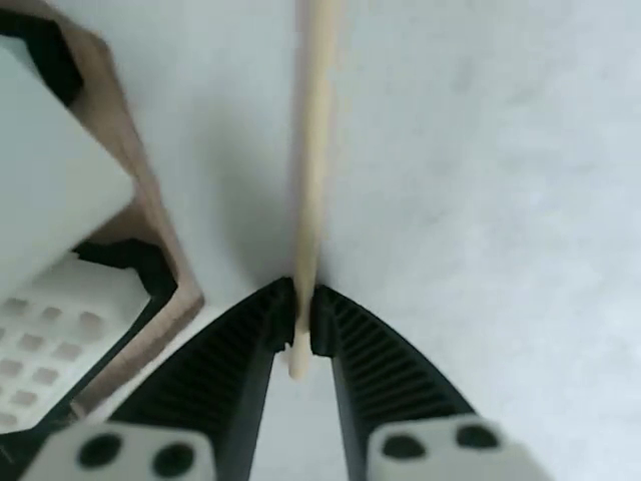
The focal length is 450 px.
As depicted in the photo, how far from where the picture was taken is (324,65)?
0.102 meters

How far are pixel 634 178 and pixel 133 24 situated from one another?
12.1 cm

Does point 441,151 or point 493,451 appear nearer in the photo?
point 493,451

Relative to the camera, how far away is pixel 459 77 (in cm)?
10.0

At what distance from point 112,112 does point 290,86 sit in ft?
0.149

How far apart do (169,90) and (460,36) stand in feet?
0.222

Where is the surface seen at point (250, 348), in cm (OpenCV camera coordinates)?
(-1.5, 2.6, 10.3)

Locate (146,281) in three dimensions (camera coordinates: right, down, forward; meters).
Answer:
(-0.047, 0.013, 0.128)

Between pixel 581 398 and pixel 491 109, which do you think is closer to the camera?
pixel 491 109

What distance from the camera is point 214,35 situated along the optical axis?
104 millimetres

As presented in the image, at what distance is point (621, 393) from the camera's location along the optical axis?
139mm

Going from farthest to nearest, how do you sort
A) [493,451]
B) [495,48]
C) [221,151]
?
[221,151] → [495,48] → [493,451]

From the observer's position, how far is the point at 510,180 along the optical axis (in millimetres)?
110

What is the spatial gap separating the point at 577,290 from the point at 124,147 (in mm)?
126

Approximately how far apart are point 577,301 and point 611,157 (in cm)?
4.1

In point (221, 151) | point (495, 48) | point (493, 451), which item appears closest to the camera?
point (493, 451)

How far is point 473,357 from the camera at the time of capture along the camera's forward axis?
13.6cm

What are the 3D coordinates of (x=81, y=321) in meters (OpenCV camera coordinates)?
(-0.060, 0.022, 0.117)

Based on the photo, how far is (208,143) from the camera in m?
0.116

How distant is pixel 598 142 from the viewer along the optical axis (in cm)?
10.4

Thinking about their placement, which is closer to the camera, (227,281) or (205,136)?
(205,136)

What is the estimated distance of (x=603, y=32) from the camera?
94 millimetres
